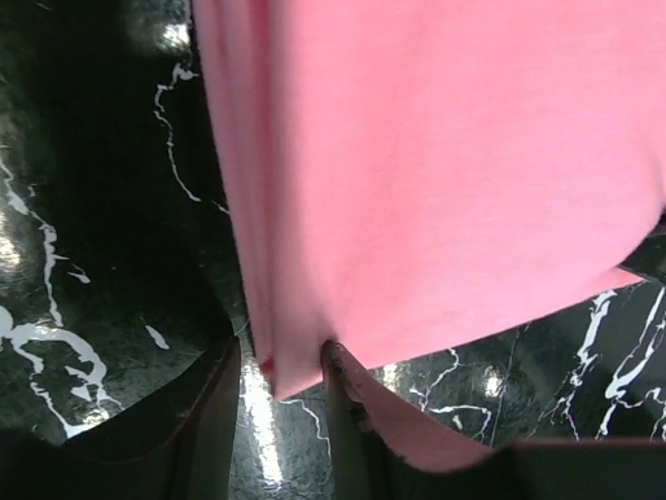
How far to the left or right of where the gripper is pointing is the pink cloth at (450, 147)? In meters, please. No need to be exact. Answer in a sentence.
The left-right offset of the pink cloth at (450, 147) with respect to the end effector is 0.04 meters to the right.
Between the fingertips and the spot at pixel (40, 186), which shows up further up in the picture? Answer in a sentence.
The spot at pixel (40, 186) is further up in the picture.
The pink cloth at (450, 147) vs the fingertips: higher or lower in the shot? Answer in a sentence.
In the shot, the pink cloth at (450, 147) appears higher than the fingertips.
